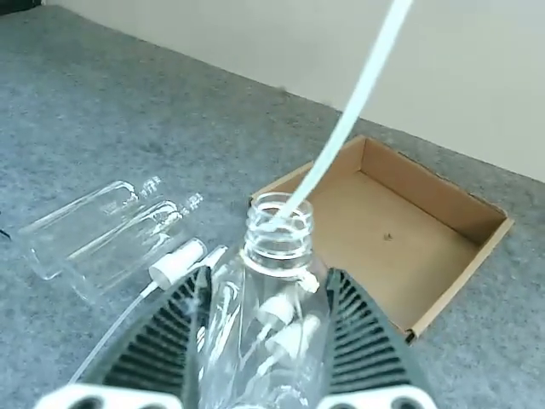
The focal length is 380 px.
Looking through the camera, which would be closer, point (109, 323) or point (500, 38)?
point (109, 323)

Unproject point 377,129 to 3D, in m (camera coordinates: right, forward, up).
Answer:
(0.117, 0.470, 0.093)

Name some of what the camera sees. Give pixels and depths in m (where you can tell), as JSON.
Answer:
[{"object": "cardboard box", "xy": [400, 217], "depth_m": 0.357}, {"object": "clear bottle", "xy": [271, 294]}]

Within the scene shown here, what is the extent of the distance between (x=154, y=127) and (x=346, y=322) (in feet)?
1.242

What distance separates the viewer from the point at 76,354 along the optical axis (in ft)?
0.786

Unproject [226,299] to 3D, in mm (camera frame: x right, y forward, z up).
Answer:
(-17, 117, -29)

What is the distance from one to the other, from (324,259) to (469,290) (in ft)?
0.383

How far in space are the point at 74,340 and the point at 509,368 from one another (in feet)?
0.948

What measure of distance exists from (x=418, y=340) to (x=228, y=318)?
19.9 cm

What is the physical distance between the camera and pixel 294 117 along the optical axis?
0.470 m

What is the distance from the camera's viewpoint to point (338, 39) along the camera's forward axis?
1.472 ft

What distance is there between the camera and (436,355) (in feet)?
0.864

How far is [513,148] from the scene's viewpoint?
1.384 feet

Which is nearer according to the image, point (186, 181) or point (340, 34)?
point (186, 181)

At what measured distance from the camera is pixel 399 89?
44.6 centimetres

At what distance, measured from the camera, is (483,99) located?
1.345ft

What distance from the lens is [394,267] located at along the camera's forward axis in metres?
0.314

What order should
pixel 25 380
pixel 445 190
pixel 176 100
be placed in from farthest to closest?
1. pixel 176 100
2. pixel 445 190
3. pixel 25 380
